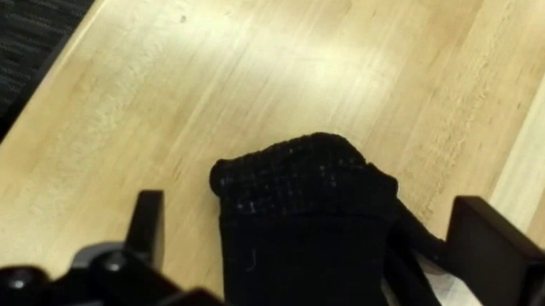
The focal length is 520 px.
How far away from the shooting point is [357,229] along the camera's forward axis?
248mm

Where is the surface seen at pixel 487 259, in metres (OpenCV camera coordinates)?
(0.056, 0.028, 0.146)

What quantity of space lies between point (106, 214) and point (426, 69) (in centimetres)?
21.0

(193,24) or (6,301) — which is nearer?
(6,301)

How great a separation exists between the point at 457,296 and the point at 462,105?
112 mm

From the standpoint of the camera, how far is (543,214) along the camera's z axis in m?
0.324

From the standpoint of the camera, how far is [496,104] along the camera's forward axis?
333 millimetres

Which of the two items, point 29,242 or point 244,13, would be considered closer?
point 29,242

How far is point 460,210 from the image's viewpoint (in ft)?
0.528

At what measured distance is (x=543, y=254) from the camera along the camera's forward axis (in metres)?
0.134

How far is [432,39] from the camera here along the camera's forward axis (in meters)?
0.336

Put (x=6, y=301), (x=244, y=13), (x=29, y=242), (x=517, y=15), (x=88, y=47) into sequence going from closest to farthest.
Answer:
(x=6, y=301), (x=29, y=242), (x=88, y=47), (x=244, y=13), (x=517, y=15)

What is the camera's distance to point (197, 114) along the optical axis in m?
0.302

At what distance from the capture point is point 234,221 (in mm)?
266

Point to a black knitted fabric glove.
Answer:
(305, 254)

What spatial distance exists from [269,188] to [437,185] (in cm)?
11.0

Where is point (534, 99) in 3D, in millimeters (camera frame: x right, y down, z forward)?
(158, -32, 338)

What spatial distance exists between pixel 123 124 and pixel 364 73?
0.147 metres

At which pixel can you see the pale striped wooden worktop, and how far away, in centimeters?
(290, 6), 32.6 centimeters
